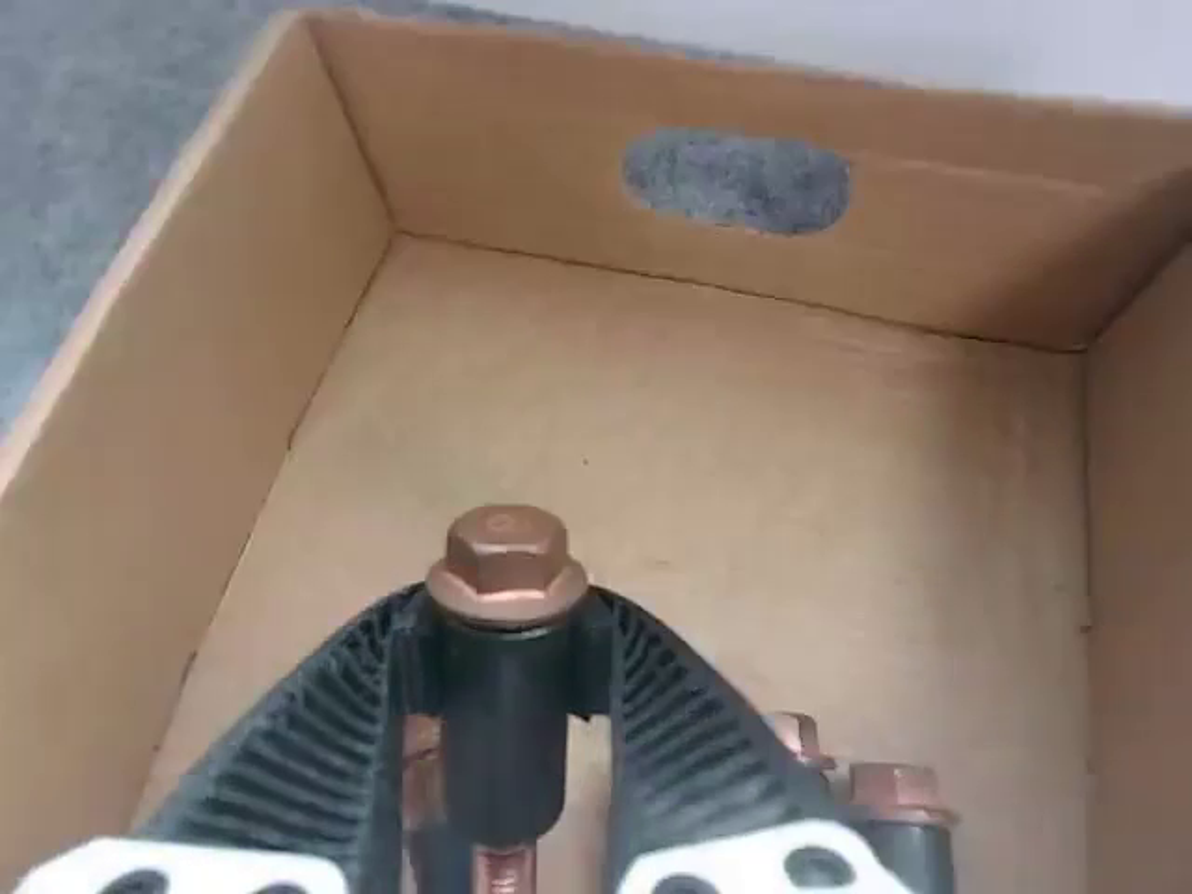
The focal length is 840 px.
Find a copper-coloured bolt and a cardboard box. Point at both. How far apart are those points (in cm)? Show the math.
Copper-coloured bolt: at (896, 792), depth ≈ 15.8 cm
Cardboard box: at (876, 451), depth ≈ 21.7 cm
Difference in the image plane ≈ 6.4 cm
Depth difference = 21.7 - 15.8 = 5.9 cm
Distance = √(difference in the image plane² + depth difference²) = √(6.4² + 5.9²) = 8.7 cm
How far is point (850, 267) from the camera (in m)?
0.224
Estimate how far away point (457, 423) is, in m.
0.235
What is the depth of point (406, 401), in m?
0.241
